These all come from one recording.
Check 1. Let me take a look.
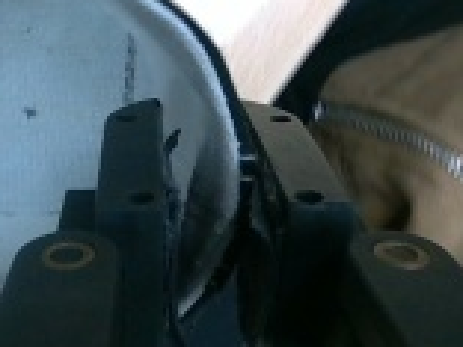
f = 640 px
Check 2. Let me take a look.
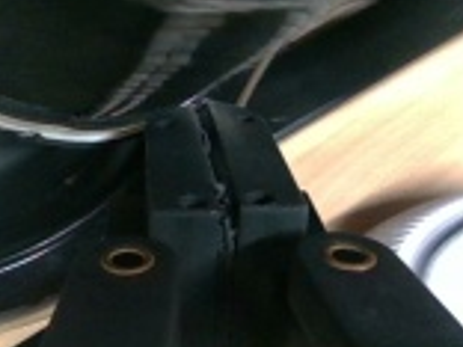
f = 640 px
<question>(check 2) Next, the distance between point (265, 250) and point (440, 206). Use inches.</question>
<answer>5.8 inches</answer>
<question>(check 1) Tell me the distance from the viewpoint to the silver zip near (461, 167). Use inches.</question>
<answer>10.0 inches</answer>
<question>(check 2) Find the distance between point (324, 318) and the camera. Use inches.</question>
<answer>2.8 inches</answer>
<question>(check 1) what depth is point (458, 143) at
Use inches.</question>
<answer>10.0 inches</answer>
